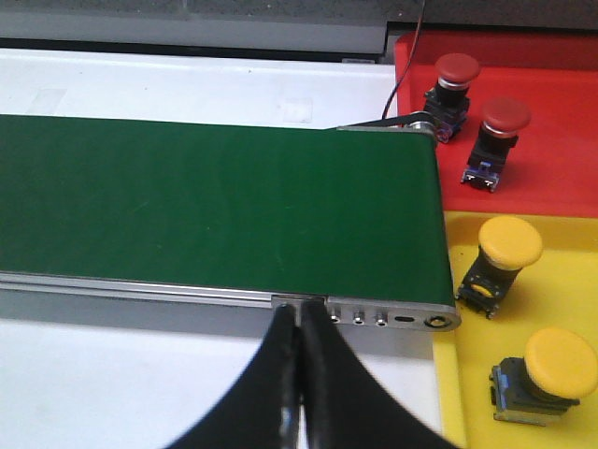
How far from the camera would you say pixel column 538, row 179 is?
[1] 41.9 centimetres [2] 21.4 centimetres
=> 1
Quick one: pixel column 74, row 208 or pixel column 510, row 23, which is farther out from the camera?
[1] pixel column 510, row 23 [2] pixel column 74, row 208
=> 1
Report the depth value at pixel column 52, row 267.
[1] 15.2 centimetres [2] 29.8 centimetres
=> 2
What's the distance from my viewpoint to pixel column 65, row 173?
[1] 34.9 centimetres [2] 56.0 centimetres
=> 1
